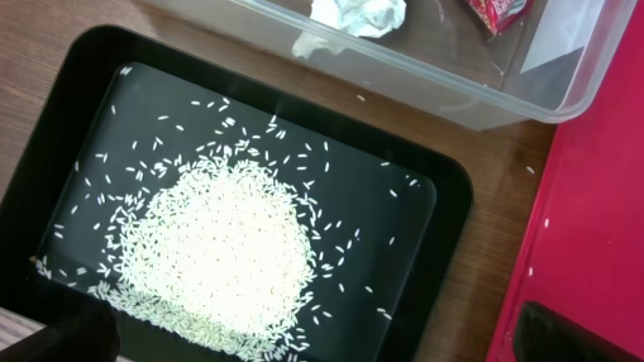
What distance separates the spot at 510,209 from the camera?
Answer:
approximately 0.295 metres
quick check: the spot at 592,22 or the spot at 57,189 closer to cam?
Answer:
the spot at 592,22
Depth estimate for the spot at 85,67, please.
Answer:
approximately 0.261 metres
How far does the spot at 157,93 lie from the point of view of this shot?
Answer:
approximately 0.287 metres
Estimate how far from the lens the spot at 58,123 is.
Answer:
approximately 0.258 metres
